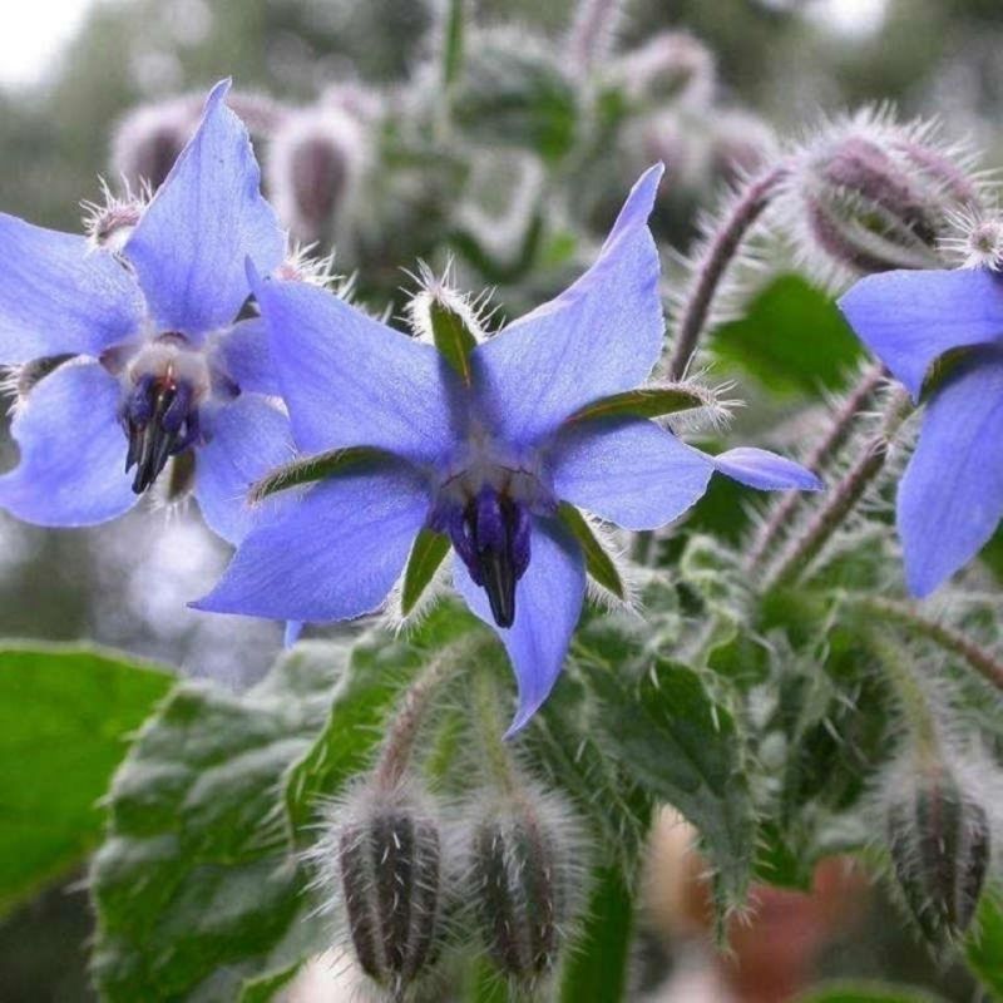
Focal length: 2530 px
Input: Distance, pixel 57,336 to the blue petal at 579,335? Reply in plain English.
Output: Best guess: 0.025 m.
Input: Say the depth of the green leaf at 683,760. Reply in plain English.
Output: That's 0.114 m.
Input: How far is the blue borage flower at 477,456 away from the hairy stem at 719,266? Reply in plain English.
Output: Estimated: 0.027 m.
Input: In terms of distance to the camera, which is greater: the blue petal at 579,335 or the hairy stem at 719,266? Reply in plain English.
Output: The hairy stem is more distant.
